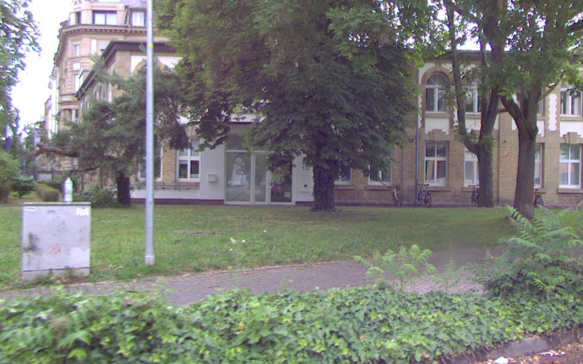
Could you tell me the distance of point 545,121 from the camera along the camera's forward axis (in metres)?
26.2

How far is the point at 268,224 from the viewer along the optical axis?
12.6 metres

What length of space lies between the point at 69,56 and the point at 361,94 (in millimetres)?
48565

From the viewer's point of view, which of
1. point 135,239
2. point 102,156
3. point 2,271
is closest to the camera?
point 2,271

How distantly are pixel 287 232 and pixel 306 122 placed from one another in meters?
3.24

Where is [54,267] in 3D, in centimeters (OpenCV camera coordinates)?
(-306, 107, 687)

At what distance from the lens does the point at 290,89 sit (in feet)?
42.4

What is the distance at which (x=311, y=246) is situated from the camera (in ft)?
28.9

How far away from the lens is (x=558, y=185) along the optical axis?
85.7 feet

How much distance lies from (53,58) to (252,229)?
66.8m

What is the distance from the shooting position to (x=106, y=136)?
19872mm

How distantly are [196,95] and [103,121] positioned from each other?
4178 millimetres

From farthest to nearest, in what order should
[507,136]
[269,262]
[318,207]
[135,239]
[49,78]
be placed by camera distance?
[49,78], [507,136], [318,207], [135,239], [269,262]

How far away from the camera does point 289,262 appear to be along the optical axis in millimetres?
7875

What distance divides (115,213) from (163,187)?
8931 mm

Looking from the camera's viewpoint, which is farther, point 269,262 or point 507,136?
point 507,136

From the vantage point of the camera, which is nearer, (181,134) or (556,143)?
(181,134)

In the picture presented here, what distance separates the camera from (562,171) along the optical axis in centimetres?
2694

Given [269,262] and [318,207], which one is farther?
[318,207]

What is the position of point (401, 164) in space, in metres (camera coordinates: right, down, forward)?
(5.68, -0.86, 26.22)

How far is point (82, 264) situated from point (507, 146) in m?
23.8

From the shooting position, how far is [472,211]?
15879 mm

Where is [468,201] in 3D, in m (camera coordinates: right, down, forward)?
(7.55, 0.79, 21.61)
